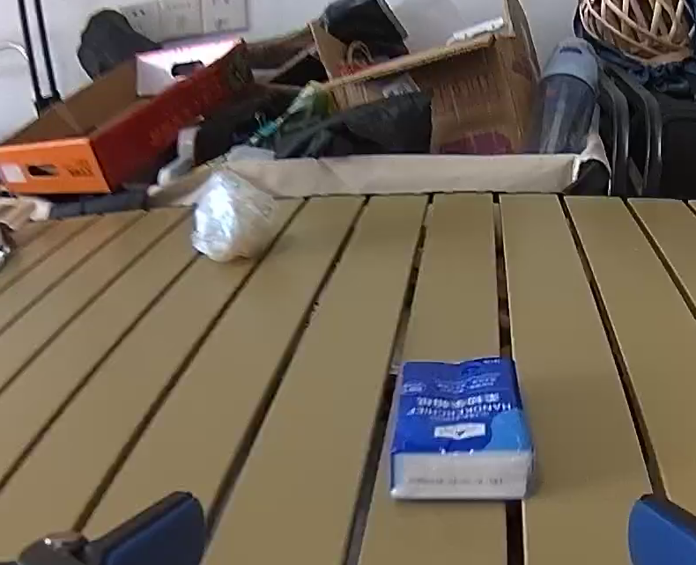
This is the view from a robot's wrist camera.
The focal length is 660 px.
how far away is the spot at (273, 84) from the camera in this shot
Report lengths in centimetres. 101.2 cm
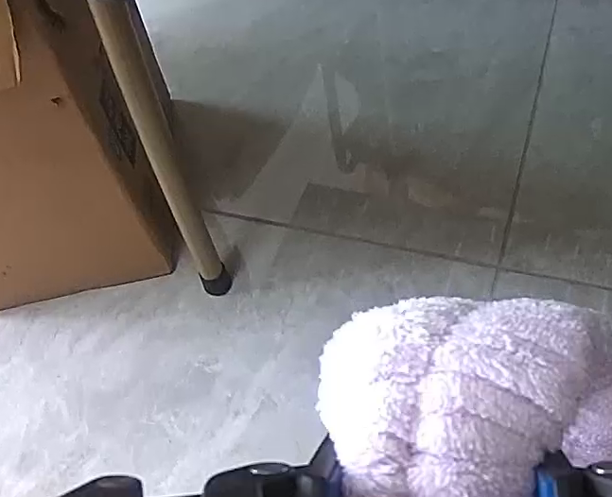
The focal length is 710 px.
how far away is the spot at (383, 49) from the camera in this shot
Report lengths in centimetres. 71.6 cm
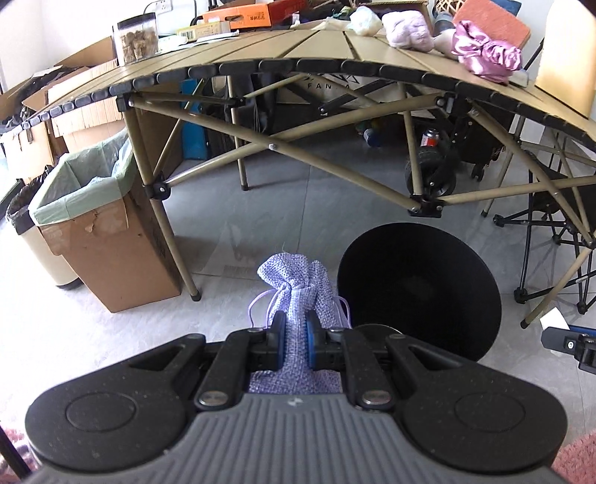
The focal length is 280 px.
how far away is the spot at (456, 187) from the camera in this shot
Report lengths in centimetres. 90.8 cm
